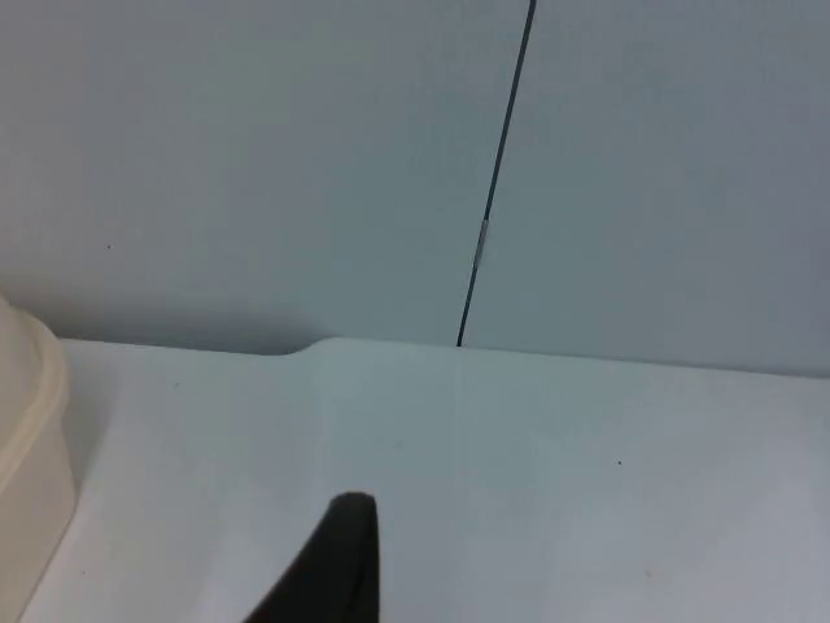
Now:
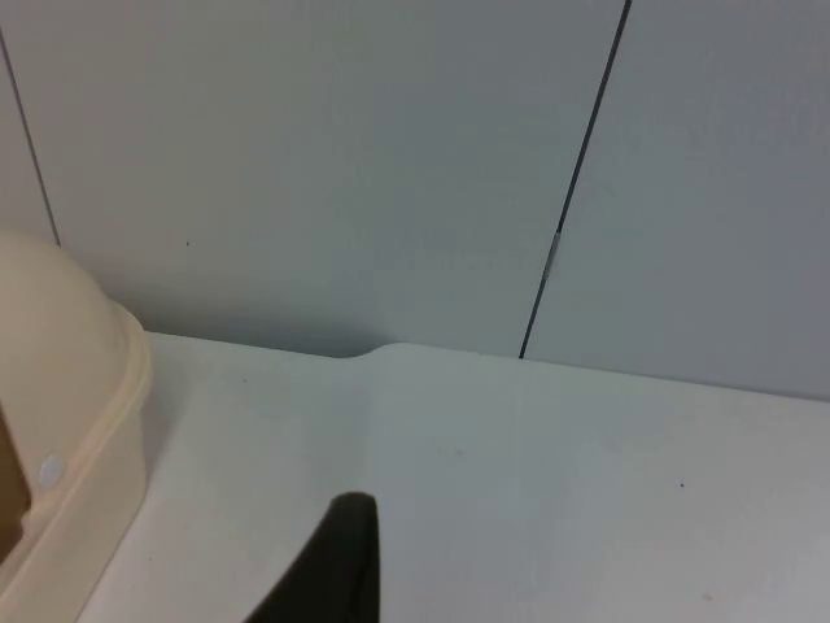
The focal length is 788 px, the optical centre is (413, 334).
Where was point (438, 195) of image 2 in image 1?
[362, 186]
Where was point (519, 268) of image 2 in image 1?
[449, 256]
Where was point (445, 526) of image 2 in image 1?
[386, 519]
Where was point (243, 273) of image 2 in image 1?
[169, 274]
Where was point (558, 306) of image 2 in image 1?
[491, 293]
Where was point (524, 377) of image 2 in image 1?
[462, 365]
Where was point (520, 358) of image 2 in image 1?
[458, 346]
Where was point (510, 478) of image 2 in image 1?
[450, 467]
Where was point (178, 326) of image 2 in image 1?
[106, 332]
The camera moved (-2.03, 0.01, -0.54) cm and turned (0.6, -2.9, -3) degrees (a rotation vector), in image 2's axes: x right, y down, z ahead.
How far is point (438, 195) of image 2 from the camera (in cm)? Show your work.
Same point in image 1: (362, 186)
Lens distortion: small
Without the rotation = (362, 186) rotated by (-0.6, 2.9, 3) degrees = (410, 193)
Shift in x = 410 - 438 = -28 px
Pixels from centre = 410 - 413 = -3 px
Depth = (focal length * move right - pixels from centre * move ahead) / shift = (788 * (-2.03) - (-3) * (-0.54)) / (-28) = (-1599.64 - 1.62) / (-28) = -1601.26 / (-28) = 57.2 cm
